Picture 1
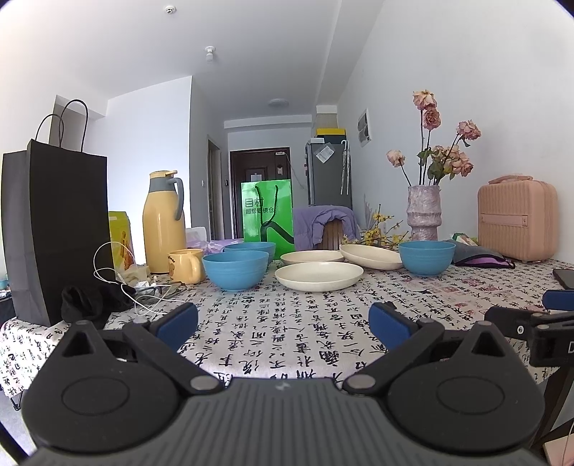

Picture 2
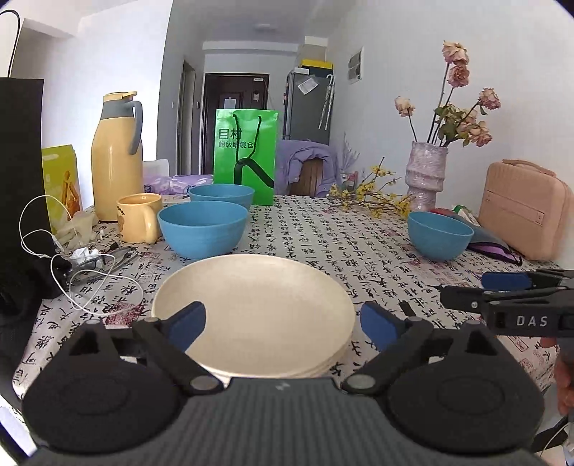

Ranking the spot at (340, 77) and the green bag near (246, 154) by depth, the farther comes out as the spot at (340, 77).
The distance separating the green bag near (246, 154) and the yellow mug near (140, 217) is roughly 358 mm.
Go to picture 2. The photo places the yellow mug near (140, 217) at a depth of 417 mm.
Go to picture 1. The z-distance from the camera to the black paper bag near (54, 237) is 336 mm.
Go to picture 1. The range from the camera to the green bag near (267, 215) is 878 mm.
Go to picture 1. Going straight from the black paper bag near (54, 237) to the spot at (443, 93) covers 1599 mm.
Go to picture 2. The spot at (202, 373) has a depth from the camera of 62 mm.
